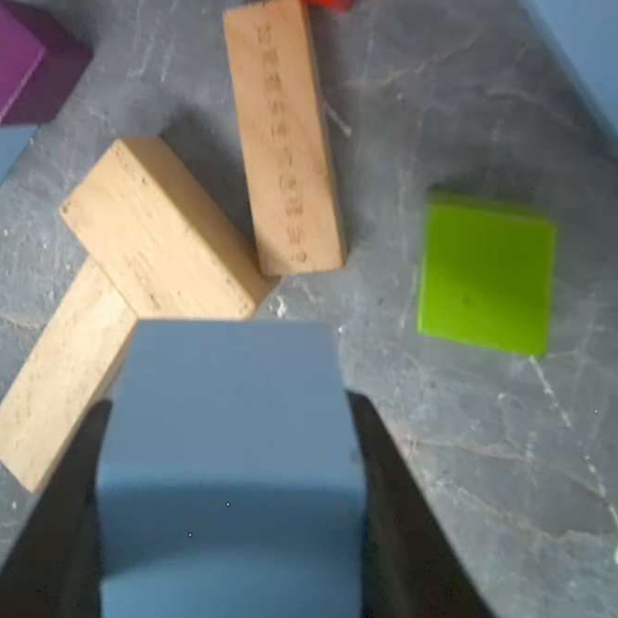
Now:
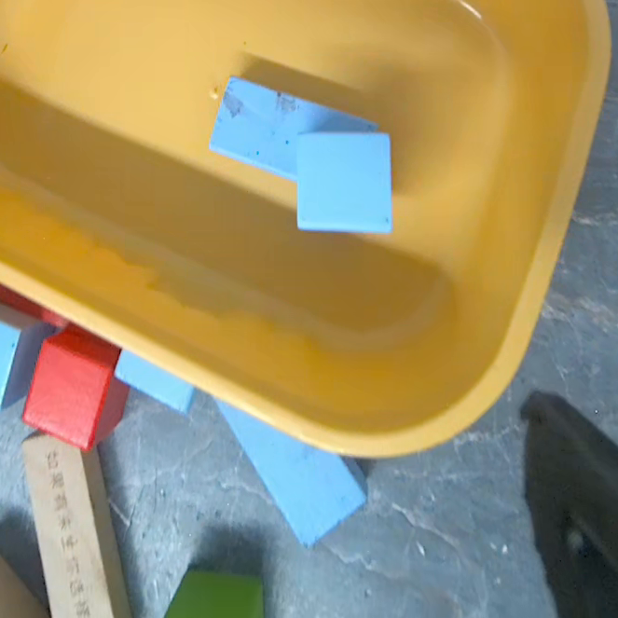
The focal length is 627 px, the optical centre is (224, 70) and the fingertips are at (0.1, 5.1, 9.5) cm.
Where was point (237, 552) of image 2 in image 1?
[500, 173]
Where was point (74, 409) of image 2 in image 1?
out of view
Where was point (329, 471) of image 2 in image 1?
out of view
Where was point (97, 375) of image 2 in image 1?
out of view
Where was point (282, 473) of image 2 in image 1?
[610, 50]
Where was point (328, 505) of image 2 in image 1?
out of view
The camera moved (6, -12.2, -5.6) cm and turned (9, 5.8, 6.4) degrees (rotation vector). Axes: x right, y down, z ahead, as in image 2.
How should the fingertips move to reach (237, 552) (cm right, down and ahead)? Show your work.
Same point in image 1: (500, 173)
Lens distortion: small, but non-square pixels can throw off triangulation
Depth by eye ≈ 23.7 cm
Right of the camera ≈ 0.5 cm
Down from the camera ≈ 17.0 cm
Offset = (right, down, depth) - fingertips = (0.5, 17.0, 23.7) - (0.1, 5.1, 9.5) = (0.4, 11.9, 14.2) cm
Between the fingers? no
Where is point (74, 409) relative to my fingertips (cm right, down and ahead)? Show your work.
Same point in image 1: out of view, so can't triangulate
Depth by eye ≈ 22.9 cm
Right of the camera ≈ -5.5 cm
Down from the camera ≈ 11.5 cm
Offset = (right, down, depth) - fingertips = (-5.5, 11.5, 22.9) - (0.1, 5.1, 9.5) = (-5.6, 6.4, 13.4) cm
Between the fingers? no
